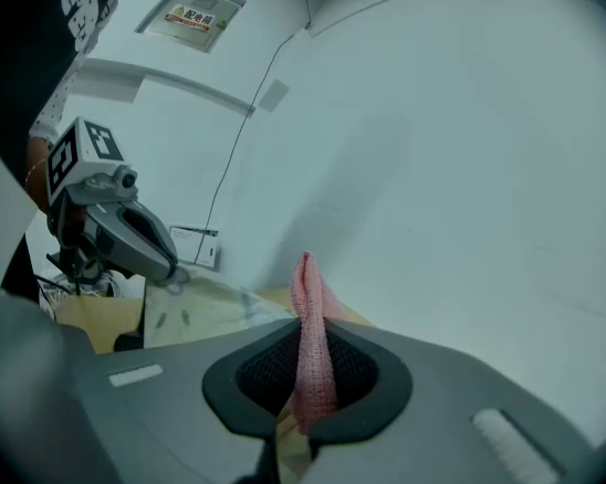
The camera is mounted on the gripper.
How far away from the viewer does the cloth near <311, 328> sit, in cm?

About 9.3 cm

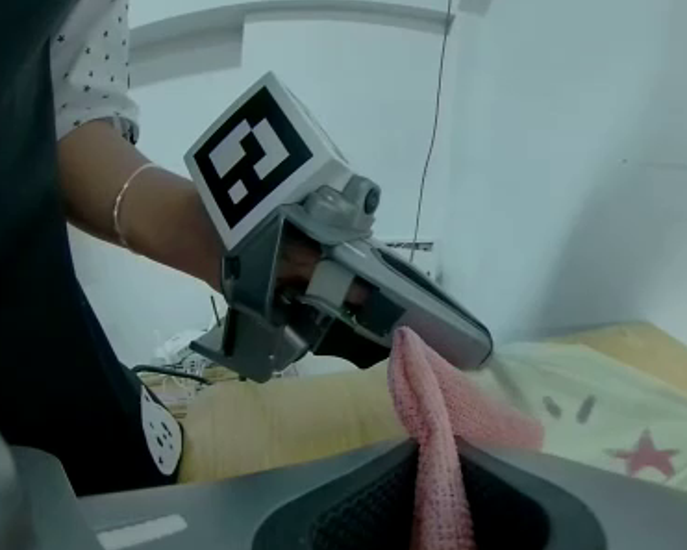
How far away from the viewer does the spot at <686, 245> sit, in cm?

About 19.8 cm

